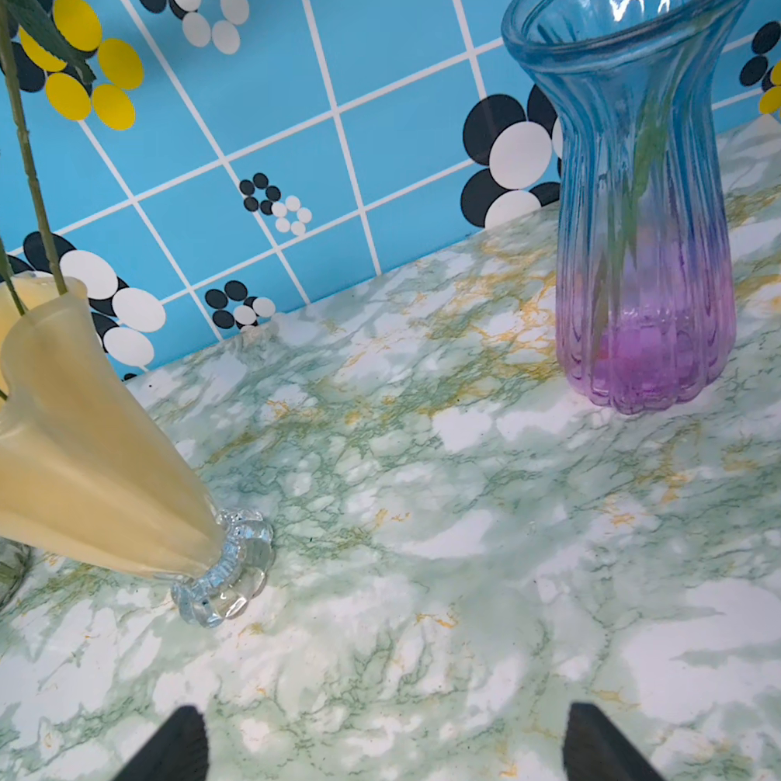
Which way should I push the yellow vase at [55, 469] to get it farther from the purple-blue vase at [614, 45]: right or left, from the camera's view?
1: right
2: left

2: left

With x counting up from the image's left edge, would assigning the yellow vase at [55, 469]'s x to the purple-blue vase at [614, 45] by mistake give an x that is too small or too large?
1: too small
2: too large

1: too small

If y grows downward from the top of the photo, does the purple-blue vase at [614, 45] have a bigger y than the yellow vase at [55, 469]?
1: no
2: yes

1: no

